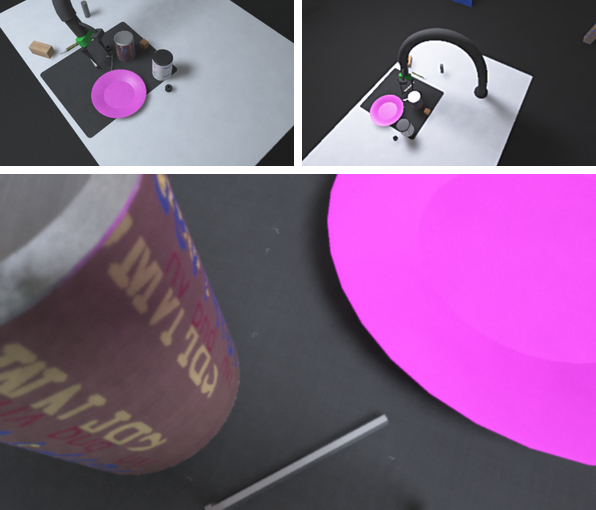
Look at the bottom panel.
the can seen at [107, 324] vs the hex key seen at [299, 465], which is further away hex key
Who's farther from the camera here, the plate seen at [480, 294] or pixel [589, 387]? plate seen at [480, 294]
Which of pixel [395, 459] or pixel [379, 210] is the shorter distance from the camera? pixel [395, 459]
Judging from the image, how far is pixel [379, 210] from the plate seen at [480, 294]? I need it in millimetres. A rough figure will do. 60
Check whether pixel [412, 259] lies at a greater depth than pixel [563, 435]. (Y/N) Y
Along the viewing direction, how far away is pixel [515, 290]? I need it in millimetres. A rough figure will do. 171
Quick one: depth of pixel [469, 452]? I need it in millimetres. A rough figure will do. 145
